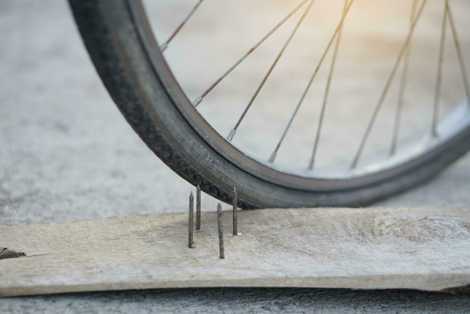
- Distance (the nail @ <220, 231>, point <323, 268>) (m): 0.09
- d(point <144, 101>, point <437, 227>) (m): 0.31
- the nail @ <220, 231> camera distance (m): 0.57
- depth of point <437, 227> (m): 0.64
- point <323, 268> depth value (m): 0.56
